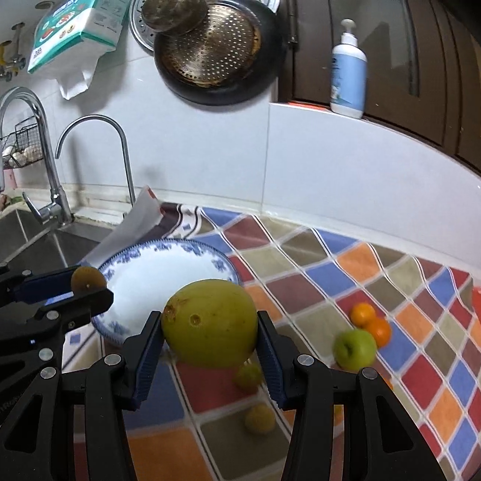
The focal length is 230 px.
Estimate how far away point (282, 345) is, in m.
0.085
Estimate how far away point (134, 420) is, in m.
0.168
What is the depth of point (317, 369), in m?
0.068
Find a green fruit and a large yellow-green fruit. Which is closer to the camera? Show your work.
Green fruit: at (249, 374), depth ≈ 19.3 cm
Large yellow-green fruit: at (210, 318), depth ≈ 9.9 cm
Compare the depths: 9.9 < 19.3
Closer to the camera: large yellow-green fruit
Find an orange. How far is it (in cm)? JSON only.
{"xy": [362, 313], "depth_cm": 24.0}
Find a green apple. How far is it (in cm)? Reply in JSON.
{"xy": [354, 348], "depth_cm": 18.8}
